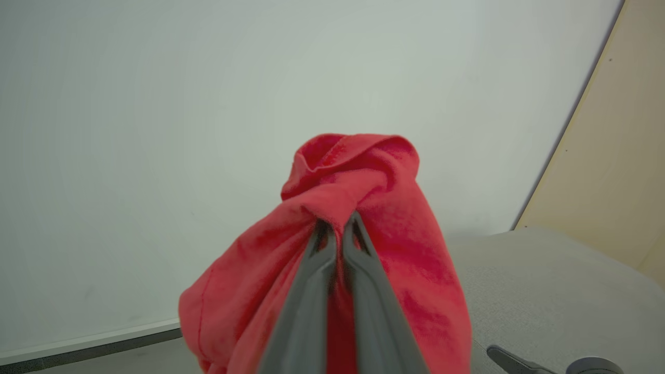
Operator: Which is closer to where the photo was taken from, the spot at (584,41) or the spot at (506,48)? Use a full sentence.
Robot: Between the spot at (506,48) and the spot at (584,41), the nearer to the camera turns out to be the spot at (506,48).
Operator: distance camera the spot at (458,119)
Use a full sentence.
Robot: From the lens, the spot at (458,119) is about 33.6 inches away.
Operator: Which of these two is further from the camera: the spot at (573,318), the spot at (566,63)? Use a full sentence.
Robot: Of the spot at (573,318) and the spot at (566,63), the one farther from the camera is the spot at (566,63).
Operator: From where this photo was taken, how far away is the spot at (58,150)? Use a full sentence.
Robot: The scene depth at the spot at (58,150) is 15.1 inches.
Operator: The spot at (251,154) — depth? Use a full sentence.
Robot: Along the camera's viewing axis, the spot at (251,154) is 21.8 inches out.
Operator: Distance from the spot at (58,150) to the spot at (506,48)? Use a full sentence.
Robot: The actual distance between the spot at (506,48) and the spot at (58,150) is close to 46.9 inches.
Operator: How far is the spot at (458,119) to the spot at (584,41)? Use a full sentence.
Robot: Measured point to point, the spot at (458,119) and the spot at (584,41) are 30.4 inches apart.
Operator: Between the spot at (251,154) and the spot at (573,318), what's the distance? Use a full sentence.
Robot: The 3D distance between the spot at (251,154) and the spot at (573,318) comes to 31.4 inches.
